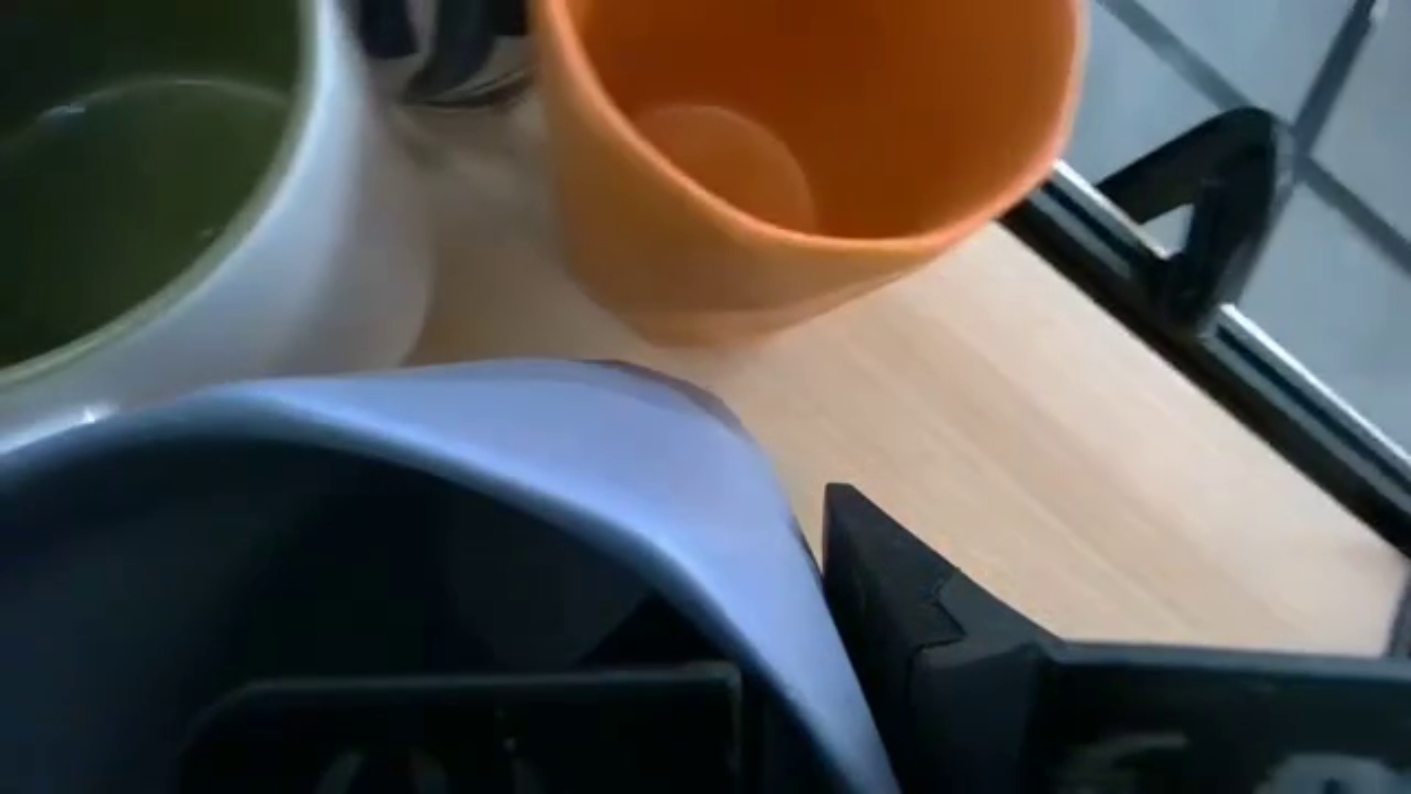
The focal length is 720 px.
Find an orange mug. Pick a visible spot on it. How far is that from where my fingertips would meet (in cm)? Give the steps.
Where the fingertips would meet: at (788, 519), depth ≈ 10.9 cm
Orange mug: at (796, 140), depth ≈ 19.1 cm
Forward = object depth − fingertip depth = 19.1 − 10.9 = 8.2 cm
Right of the fingertips ≈ 1.0 cm
Down from the fingertips ≈ -8.8 cm
Total distance = √(forward² + right² + down²) = √(8.2² + 1.0² + (-8.8)²) = 12.1 cm
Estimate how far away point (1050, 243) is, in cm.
27.0
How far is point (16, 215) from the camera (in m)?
0.150
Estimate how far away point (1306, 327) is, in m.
1.522
